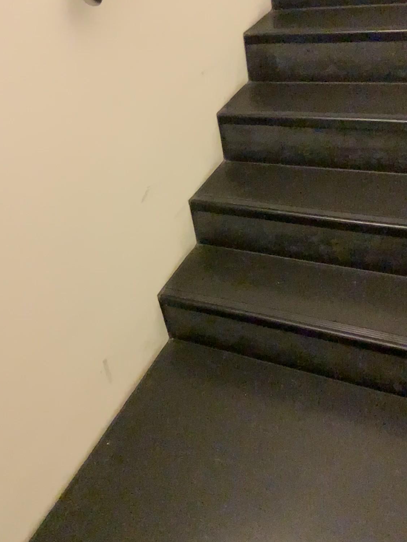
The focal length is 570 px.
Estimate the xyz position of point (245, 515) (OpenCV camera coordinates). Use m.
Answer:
(0.10, 0.55, 1.32)

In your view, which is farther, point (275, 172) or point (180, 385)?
point (275, 172)

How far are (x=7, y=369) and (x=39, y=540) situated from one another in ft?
1.45

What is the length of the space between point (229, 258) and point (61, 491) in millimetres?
796

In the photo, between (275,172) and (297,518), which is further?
(275,172)

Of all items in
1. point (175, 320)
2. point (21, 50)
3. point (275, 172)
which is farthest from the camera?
point (275, 172)

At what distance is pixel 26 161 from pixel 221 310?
2.34ft

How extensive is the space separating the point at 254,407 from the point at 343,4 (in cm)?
139

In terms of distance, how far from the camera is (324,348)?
1527mm

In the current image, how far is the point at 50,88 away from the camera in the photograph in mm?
1175

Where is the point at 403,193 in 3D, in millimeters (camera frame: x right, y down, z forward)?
(567, -219, 1619)

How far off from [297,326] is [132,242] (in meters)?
0.50

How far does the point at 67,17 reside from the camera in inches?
46.3

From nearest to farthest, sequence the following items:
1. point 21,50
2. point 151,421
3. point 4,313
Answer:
point 21,50, point 4,313, point 151,421

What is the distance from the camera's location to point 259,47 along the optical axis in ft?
6.29

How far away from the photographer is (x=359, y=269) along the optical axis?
5.30 ft

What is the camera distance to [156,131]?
1.56m

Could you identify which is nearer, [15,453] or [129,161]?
[15,453]

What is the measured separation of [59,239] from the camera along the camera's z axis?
129cm

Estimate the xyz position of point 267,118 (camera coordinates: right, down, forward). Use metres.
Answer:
(0.21, -0.49, 1.82)

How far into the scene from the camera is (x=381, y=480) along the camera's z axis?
133 cm

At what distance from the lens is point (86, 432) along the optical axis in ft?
4.91

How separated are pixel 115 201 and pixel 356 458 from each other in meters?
0.86
